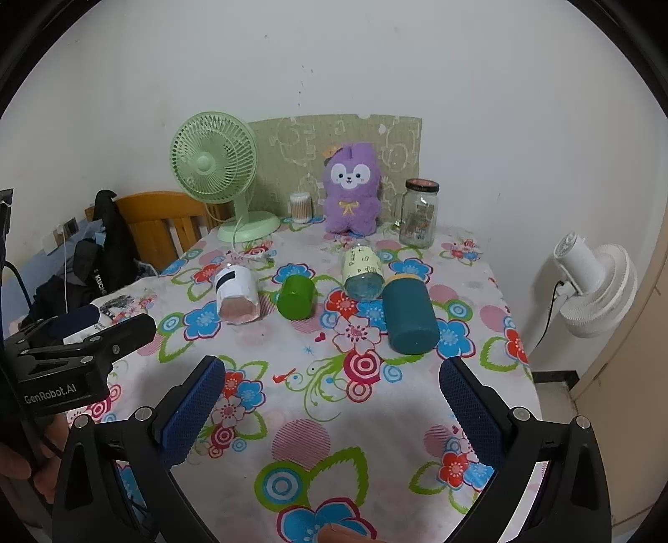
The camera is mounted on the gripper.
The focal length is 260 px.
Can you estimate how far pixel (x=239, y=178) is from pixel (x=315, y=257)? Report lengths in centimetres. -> 23.3
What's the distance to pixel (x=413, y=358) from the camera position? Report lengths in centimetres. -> 29.6
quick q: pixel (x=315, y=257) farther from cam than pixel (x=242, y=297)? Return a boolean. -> true
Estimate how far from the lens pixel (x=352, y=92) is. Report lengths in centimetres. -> 47.5
